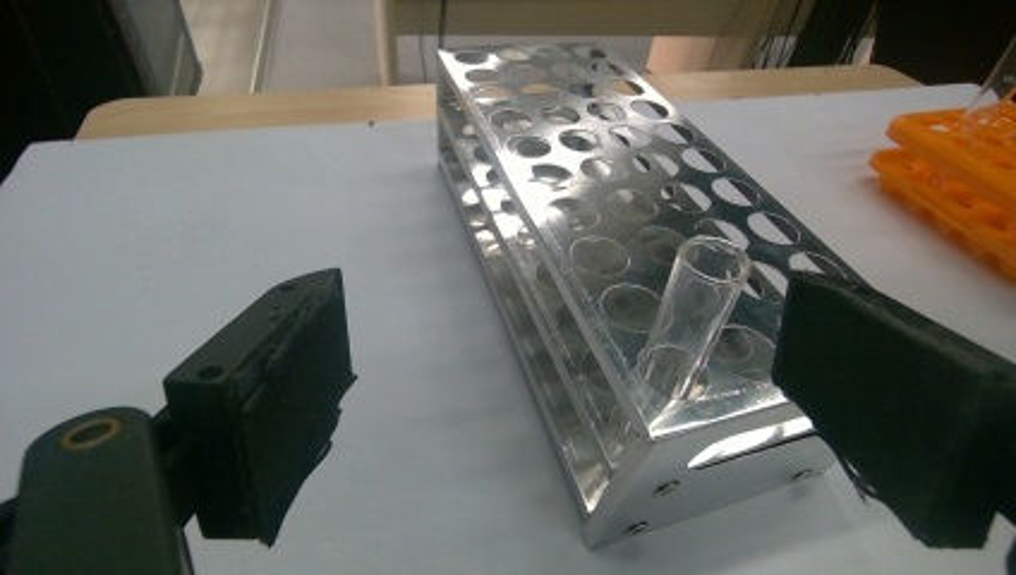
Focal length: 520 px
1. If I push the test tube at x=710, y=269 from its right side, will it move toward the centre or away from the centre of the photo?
Toward the centre
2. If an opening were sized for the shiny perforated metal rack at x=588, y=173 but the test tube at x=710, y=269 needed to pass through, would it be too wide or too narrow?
Too wide
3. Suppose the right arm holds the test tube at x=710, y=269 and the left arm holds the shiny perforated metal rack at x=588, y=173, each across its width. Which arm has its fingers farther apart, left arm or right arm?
Left arm
